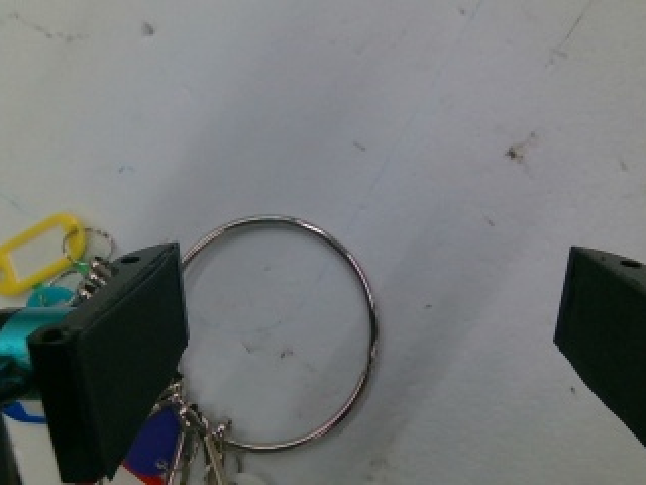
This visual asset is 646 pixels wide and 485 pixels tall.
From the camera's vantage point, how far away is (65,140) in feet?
0.597

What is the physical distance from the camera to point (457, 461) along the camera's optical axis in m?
0.158

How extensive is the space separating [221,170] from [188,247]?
33 mm

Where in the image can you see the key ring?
[277,334]

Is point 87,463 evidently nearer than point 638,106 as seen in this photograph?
Yes

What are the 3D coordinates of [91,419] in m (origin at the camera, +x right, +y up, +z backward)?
(-0.033, -0.025, -0.062)

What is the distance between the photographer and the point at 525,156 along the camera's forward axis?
160 millimetres

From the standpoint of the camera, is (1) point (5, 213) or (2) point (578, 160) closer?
(2) point (578, 160)

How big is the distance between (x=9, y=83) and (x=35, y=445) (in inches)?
5.95

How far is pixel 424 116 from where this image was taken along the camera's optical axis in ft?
0.541

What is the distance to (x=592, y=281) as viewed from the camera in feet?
0.290

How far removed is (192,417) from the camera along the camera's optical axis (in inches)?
6.52

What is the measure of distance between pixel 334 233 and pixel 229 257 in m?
0.042

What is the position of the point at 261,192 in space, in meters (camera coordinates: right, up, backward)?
(-0.024, 0.019, -0.171)

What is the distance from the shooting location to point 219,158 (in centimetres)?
17.4

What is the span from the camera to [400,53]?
0.167 m

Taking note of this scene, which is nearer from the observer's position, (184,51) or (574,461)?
(574,461)

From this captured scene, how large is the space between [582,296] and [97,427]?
0.306 ft
